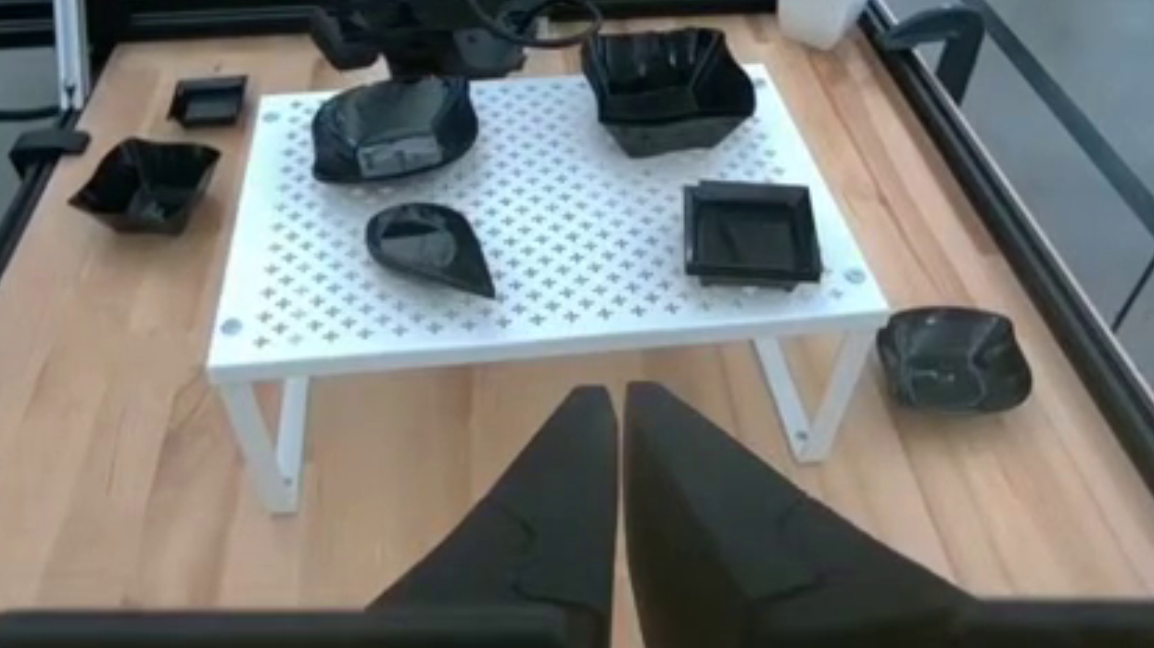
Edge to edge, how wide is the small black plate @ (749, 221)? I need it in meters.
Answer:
0.064
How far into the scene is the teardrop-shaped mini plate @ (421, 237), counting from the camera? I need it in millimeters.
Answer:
431
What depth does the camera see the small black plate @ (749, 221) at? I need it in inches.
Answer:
17.5
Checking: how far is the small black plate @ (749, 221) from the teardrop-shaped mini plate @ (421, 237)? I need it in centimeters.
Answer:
16.1
